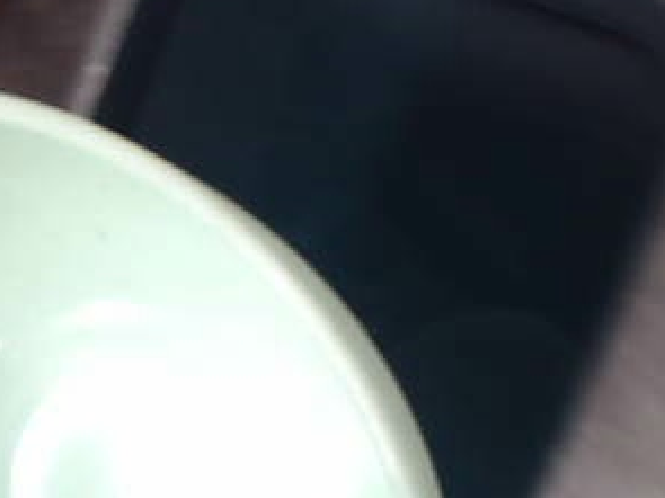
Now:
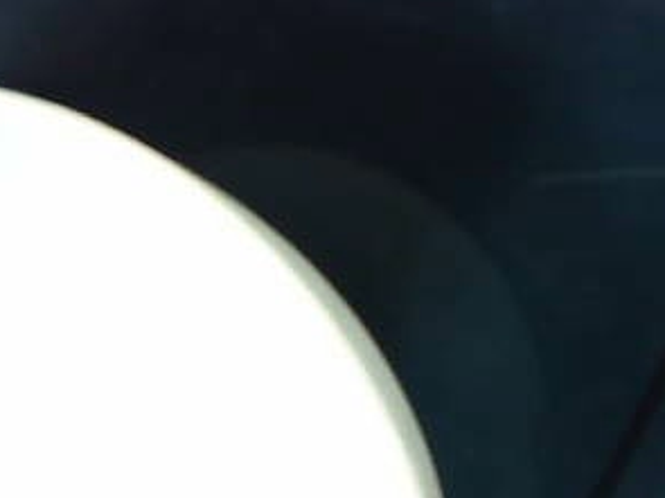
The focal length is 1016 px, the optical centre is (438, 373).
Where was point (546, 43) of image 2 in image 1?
[493, 114]
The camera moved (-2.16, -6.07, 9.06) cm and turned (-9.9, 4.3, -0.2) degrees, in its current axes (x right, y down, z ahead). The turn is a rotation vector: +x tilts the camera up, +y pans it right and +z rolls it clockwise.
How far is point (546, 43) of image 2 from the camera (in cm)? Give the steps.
In image 1: (493, 114)
Lens distortion: small
Without the rotation = (493, 114) rotated by (9.9, -4.3, 0.2) degrees = (419, -83)
Parallax in x = 419 - 546 = -127 px
Pixels from centre = 419 - 438 = -19 px
Depth = (focal length · move right - pixels from centre · move ahead) / parallax = (1016 · (-2.16) - (-19) · 9.06) / (-127) = (-2194.56 - (-172.14)) / (-127) = -2022.42 / (-127) = 15.9 cm
